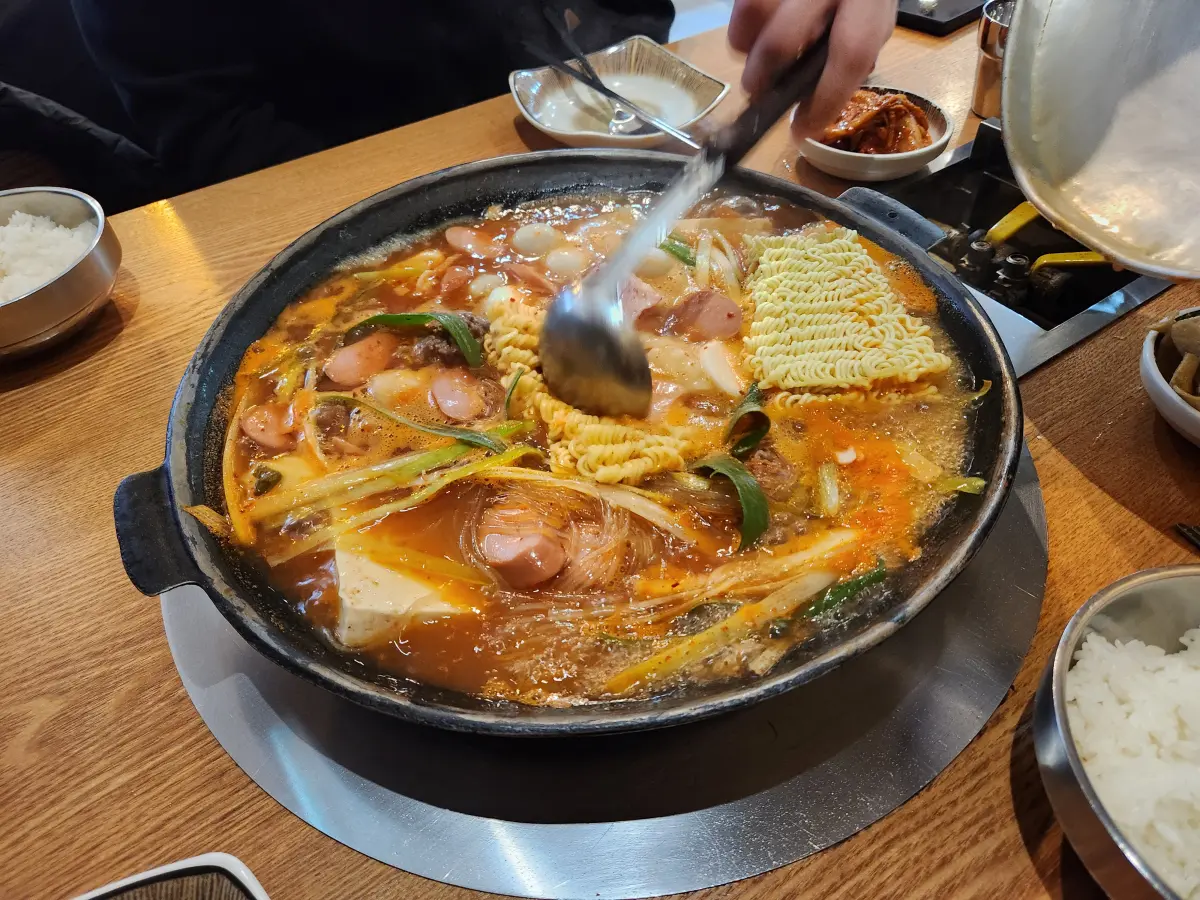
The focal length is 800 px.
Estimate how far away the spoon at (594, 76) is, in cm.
58.3
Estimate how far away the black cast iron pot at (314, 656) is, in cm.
34.9
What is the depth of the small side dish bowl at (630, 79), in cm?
55.3
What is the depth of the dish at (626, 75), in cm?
55.3
